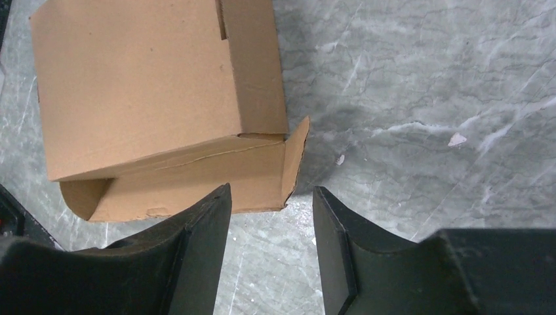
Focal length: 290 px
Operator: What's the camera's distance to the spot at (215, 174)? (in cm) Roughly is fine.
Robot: 25 cm
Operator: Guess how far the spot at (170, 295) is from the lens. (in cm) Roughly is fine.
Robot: 7 cm
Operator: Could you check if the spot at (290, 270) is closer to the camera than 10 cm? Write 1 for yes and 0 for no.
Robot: 0
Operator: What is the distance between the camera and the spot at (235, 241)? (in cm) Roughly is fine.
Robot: 26 cm
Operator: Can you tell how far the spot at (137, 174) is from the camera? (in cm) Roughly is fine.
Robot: 31 cm
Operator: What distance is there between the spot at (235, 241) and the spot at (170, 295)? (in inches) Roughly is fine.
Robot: 8 in
